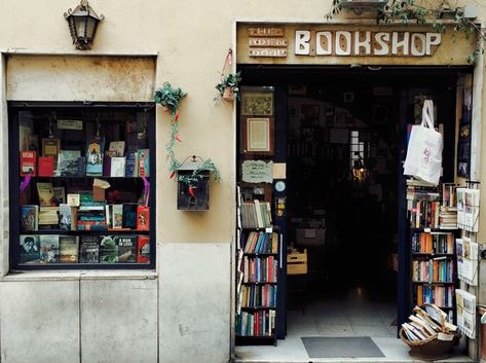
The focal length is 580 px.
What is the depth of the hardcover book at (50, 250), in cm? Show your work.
Endpoints: (49, 234), (49, 263)
Physical size ≈ 33.5 cm
Apparent size = 263 − 234 = 29 px
Distance = focal length × physical size ÷ apparent size = 580 × 33.5 ÷ 29 = 670.0 cm
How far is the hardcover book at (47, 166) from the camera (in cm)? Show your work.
Endpoints: (46, 156), (46, 176)
Physical size ≈ 23.5 cm
Apparent size = 176 − 156 = 20 px
Distance = focal length × physical size ÷ apparent size = 580 × 23.5 ÷ 20 = 681.5 cm
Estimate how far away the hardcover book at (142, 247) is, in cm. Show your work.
Endpoints: (143, 235), (143, 263)
Physical size ≈ 32.6 cm
Apparent size = 263 − 235 = 28 px
Distance = focal length × physical size ÷ apparent size = 580 × 32.6 ÷ 28 = 675.3 cm
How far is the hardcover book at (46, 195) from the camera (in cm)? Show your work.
Endpoints: (45, 182), (45, 206)
Physical size ≈ 28.0 cm
Apparent size = 206 − 182 = 24 px
Distance = focal length × physical size ÷ apparent size = 580 × 28.0 ÷ 24 = 676.7 cm
